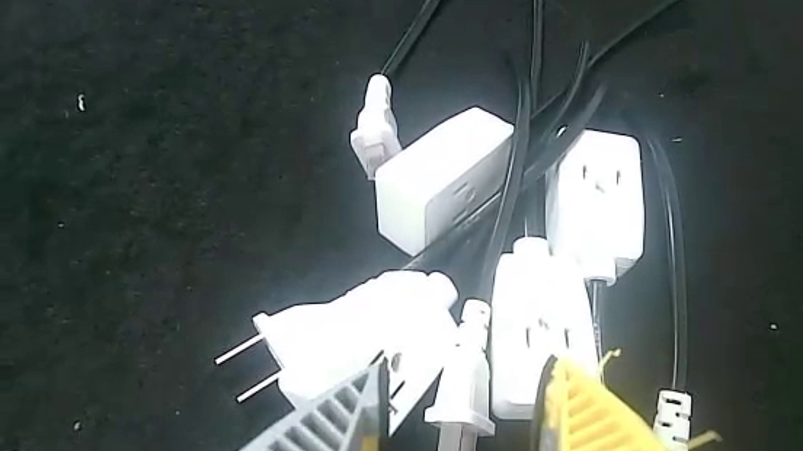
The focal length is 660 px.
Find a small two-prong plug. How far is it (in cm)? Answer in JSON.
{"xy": [458, 421], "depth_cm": 17.9}
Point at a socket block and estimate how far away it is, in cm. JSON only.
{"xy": [531, 320], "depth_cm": 19.9}
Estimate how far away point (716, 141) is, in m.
0.277
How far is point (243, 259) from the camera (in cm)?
22.0
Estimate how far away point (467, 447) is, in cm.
18.4
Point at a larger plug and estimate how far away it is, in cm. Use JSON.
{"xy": [341, 345], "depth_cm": 18.9}
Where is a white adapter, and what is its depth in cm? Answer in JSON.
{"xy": [444, 189], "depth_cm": 20.3}
